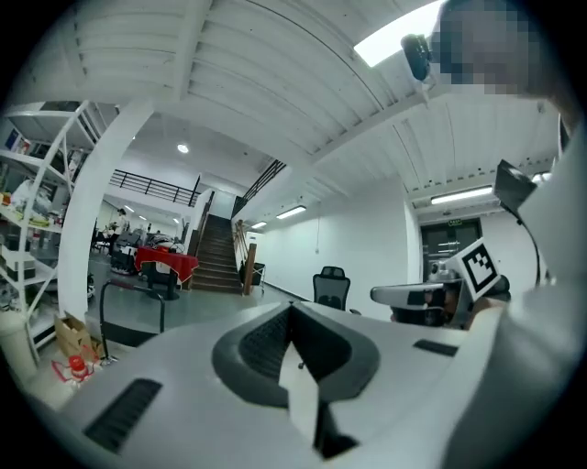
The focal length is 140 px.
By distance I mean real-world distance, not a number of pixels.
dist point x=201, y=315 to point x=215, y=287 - 143.1 cm
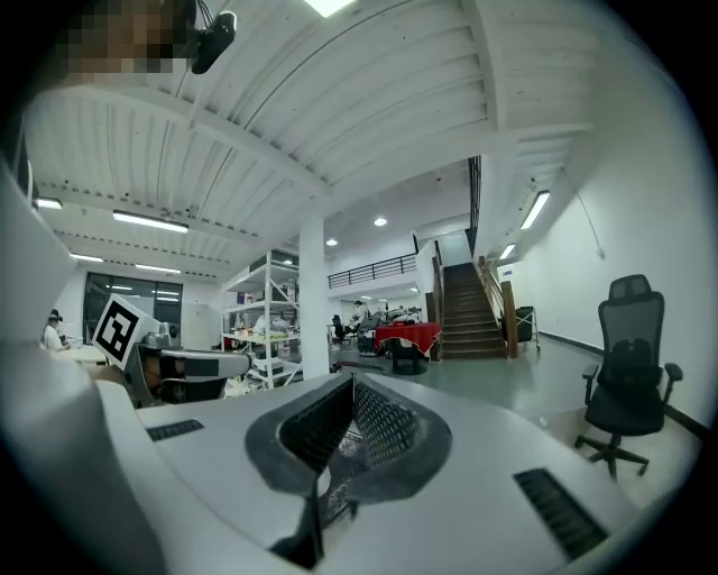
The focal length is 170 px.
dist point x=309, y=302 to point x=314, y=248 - 72.1 cm
